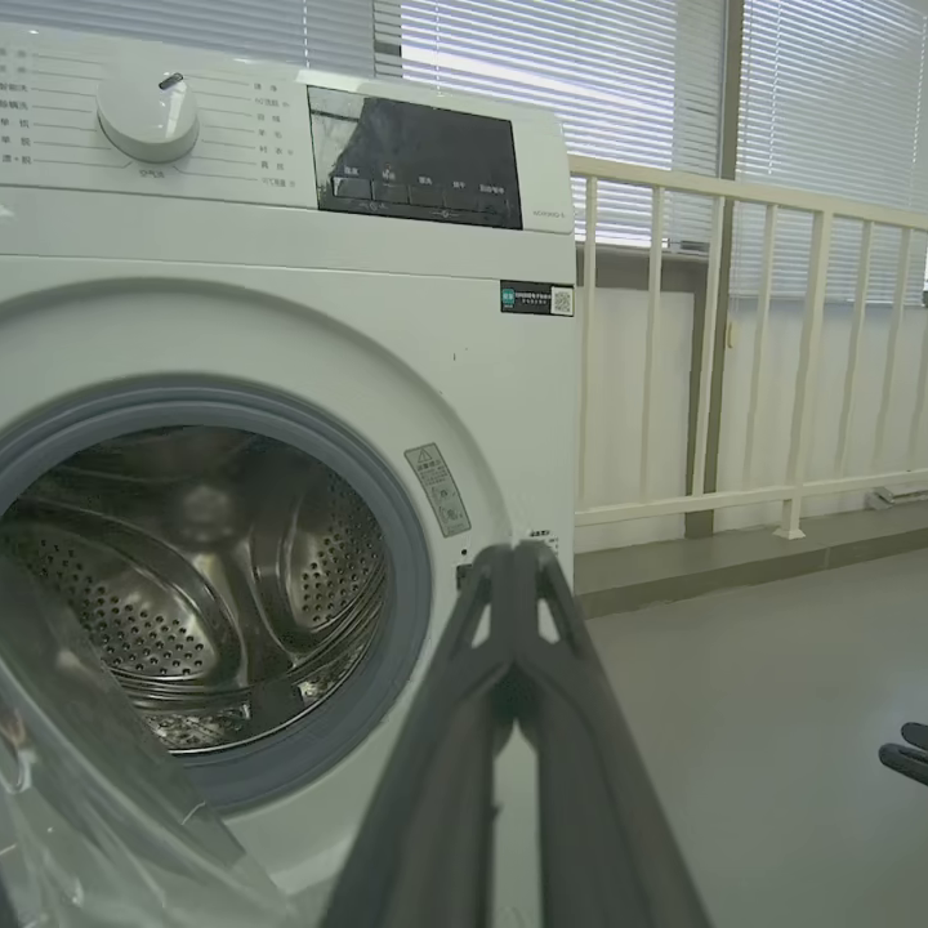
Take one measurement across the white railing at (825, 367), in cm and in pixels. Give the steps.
Real size ~ 71.2 cm
Edge pixels: (818, 495), (835, 198)
Size in the image = sqrt((835 - 818)**2 + (495 - 198)**2) = 297 px
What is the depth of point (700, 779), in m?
0.896
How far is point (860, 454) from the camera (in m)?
1.670
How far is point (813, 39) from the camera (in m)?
1.400
